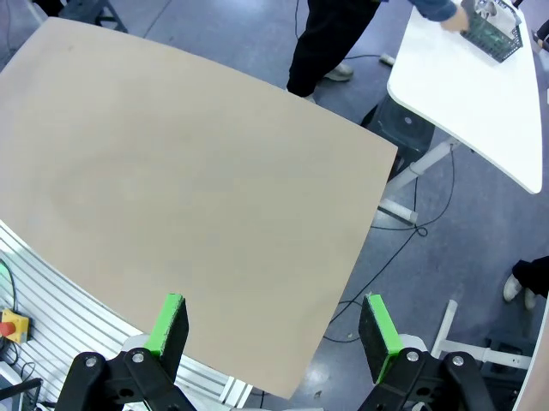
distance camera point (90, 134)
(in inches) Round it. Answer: 24in.
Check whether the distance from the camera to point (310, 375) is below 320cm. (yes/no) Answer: Yes.
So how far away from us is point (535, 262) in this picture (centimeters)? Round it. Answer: 131cm.
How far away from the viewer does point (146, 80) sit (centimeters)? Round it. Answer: 66cm.
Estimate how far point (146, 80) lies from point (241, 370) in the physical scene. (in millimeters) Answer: 682mm.
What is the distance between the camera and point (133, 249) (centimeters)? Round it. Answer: 57cm.
